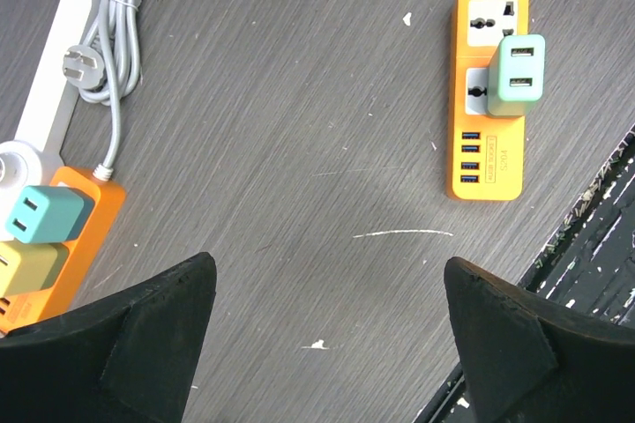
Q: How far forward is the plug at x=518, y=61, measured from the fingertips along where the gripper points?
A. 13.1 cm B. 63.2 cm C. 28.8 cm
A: A
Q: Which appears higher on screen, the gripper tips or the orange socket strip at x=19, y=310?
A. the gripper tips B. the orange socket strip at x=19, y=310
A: A
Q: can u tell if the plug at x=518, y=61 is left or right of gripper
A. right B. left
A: A
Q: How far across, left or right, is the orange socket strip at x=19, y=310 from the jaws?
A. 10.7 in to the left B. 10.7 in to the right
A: A
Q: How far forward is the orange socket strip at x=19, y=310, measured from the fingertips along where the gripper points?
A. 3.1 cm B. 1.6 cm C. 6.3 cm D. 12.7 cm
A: C
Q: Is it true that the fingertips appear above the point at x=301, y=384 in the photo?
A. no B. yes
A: B
